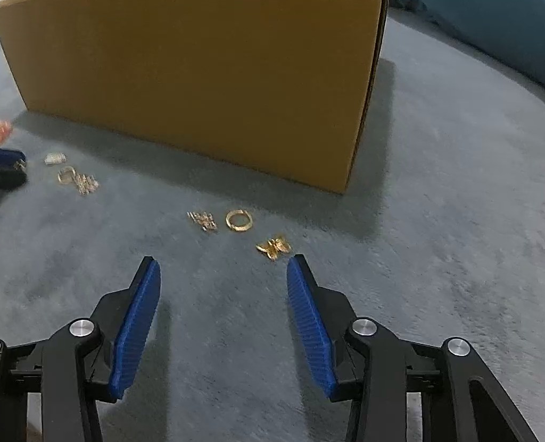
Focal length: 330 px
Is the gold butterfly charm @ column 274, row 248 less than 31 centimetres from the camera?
Yes.

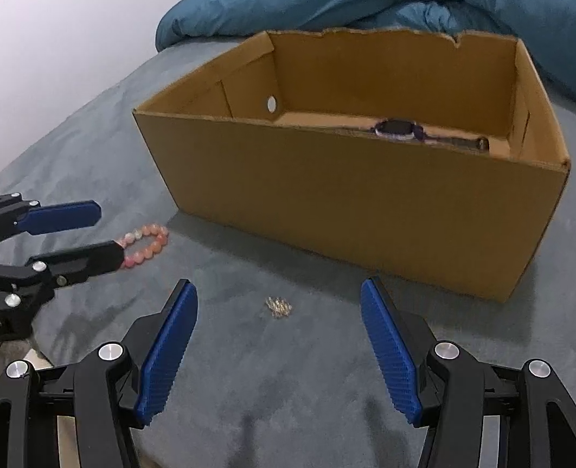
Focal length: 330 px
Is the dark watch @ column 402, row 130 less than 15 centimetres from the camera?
No.

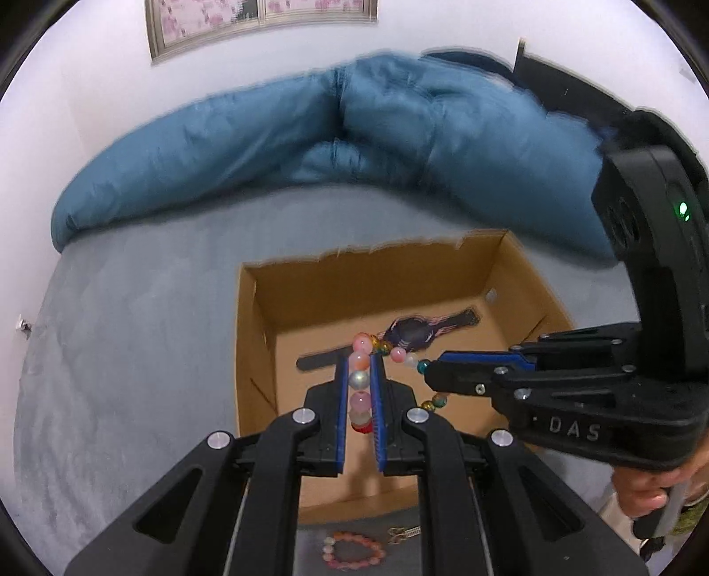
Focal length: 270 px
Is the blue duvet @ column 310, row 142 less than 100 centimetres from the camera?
Yes.

